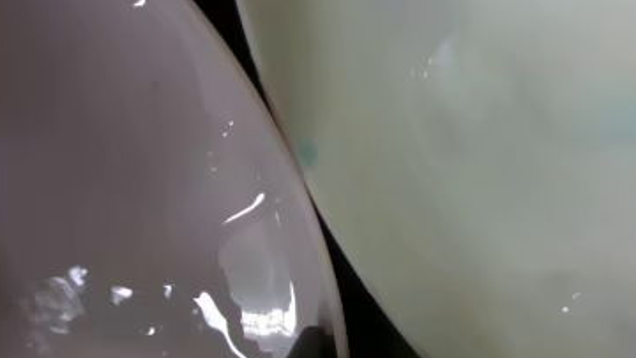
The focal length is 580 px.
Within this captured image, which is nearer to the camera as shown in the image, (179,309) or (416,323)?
(416,323)

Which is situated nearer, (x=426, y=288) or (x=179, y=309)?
(x=426, y=288)

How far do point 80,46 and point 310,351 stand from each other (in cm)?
6.7

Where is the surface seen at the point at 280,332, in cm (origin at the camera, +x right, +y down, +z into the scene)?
(-0.7, 2.8, 10.7)

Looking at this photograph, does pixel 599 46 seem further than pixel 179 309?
No

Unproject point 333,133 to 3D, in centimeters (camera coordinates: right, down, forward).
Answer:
(0.2, -0.7, 9.1)

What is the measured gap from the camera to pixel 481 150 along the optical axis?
84 mm

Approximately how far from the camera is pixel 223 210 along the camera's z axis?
106 millimetres

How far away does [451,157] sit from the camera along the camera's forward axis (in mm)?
85

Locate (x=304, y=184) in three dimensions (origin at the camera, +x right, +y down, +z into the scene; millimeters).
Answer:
(-2, 1, 95)

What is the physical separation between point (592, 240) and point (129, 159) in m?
0.08

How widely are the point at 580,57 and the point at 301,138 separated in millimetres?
44

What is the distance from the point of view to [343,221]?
9.3cm

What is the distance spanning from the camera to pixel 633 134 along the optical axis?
0.255ft

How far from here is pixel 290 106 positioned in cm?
9.3

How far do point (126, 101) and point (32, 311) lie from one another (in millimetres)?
54

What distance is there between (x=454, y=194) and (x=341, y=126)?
20 millimetres

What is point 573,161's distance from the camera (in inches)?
3.19

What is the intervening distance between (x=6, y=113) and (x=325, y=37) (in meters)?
0.07

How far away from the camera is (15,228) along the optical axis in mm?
122

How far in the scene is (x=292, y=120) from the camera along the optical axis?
0.306ft
